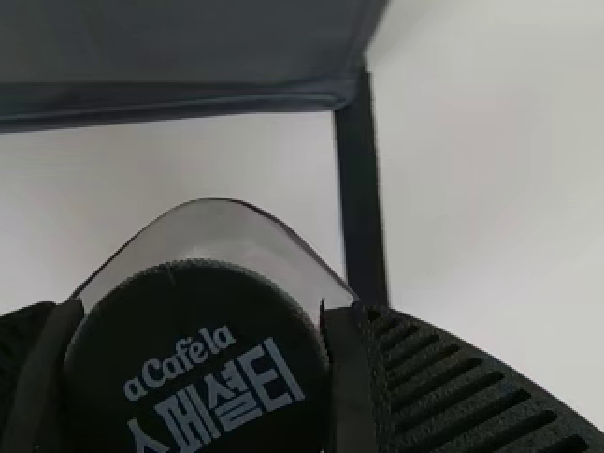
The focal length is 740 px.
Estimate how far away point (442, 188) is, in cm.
33.2
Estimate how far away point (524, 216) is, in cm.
33.2
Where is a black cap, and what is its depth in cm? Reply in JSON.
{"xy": [195, 367], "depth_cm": 9.7}
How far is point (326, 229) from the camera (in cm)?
32.6
